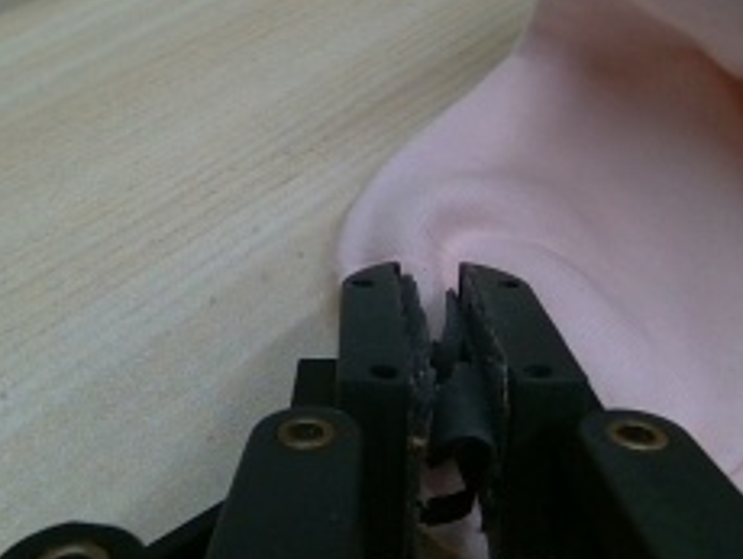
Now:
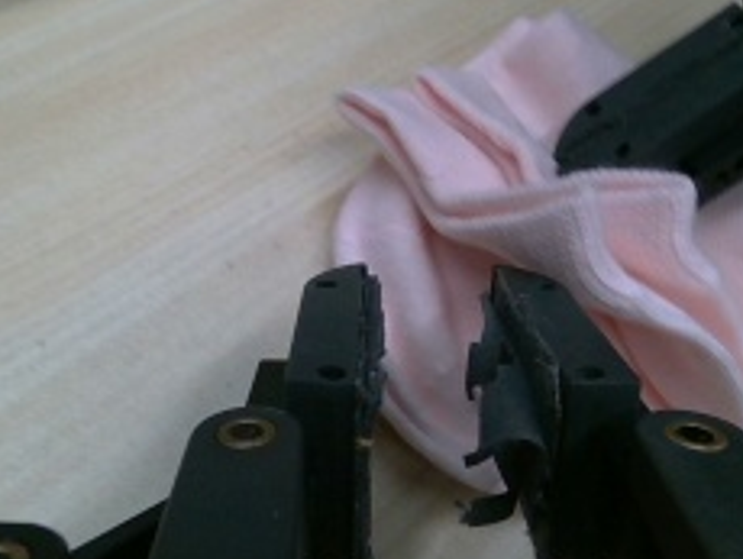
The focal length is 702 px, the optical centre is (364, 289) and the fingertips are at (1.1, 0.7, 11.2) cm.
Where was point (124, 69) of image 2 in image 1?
[101, 85]
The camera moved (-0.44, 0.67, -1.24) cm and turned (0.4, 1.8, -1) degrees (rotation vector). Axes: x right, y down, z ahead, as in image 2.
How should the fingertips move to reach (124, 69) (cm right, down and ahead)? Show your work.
In image 1: (101, 85)
Lens distortion: small
Corrected for the turn = (101, 85) rotated by (-0.4, -1.8, 1) degrees = (80, 83)
Shift in x = 80 − 124 = -44 px
Pixels from centre = 80 − 364 = -284 px
Depth = (focal length × move right − pixels from centre × move ahead) ÷ shift = (702 × (-0.44) − (-284) × (-1.24)) ÷ (-44) = (-308.88 − 352.16) ÷ (-44) = -661.04 ÷ (-44) = 15.0 cm
Right of the camera = (x − centre x) × depth ÷ focal length = (124 − 364) × 15.0 ÷ 702 = -5.1 cm
Down from the camera = (y − centre y) × depth ÷ focal length = (69 − 289) × 15.0 ÷ 702 = -4.7 cm
From the fingertips = (right, down, depth) − fingertips = (-5.1, -4.7, 15.0) − (1.1, 0.7, 11.2) = (-6.2, -5.4, 3.8) cm
Would the fingertips close on that exact spot? no
